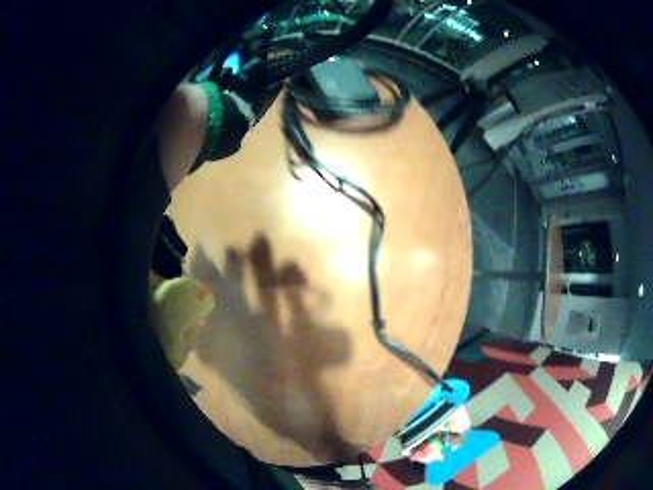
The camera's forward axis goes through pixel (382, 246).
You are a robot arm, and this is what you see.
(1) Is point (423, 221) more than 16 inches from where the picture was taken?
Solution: nope
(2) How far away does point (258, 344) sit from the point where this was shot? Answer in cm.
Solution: Its depth is about 10.8 centimetres.
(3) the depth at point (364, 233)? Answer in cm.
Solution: Close to 16.5 centimetres.
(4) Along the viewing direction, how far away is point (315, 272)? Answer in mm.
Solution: 141 millimetres or so.
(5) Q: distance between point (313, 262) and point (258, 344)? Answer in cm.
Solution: Straight line: 9.9 centimetres.
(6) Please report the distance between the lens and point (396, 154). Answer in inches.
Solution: 7.5 inches or so.
